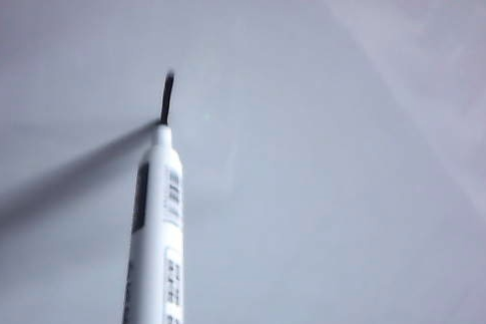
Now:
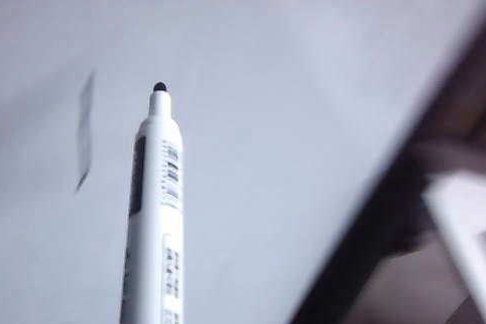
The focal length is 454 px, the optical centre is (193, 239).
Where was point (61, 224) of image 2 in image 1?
[104, 282]
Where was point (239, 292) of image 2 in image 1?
out of view
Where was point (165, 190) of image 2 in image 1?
moved
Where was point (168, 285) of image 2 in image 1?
moved
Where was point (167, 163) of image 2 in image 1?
moved
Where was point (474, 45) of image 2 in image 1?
out of view
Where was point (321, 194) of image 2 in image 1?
out of view
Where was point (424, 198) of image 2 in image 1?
out of view
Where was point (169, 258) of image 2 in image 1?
moved
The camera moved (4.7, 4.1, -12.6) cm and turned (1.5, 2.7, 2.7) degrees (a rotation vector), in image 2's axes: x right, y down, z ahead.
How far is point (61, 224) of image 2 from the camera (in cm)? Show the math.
Match in image 1: (104, 282)
Lens distortion: small
Without the rotation = (104, 282) rotated by (-1.5, -2.7, -2.7) degrees = (84, 299)
Parallax in y = 299 − 224 = 75 px
Pixels from centre = 299 − 239 = 60 px
Depth = (focal length × move down − pixels from centre × move ahead) / parallax = (454 × 4.1 − 60 × (-12.6)) / 75 = (1861.4 − (-756)) / 75 = 2617.4 / 75 = 34.9 cm
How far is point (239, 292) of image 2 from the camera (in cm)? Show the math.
Match in image 1: out of view, so can't triangulate
Depth by eye ≈ 40.1 cm
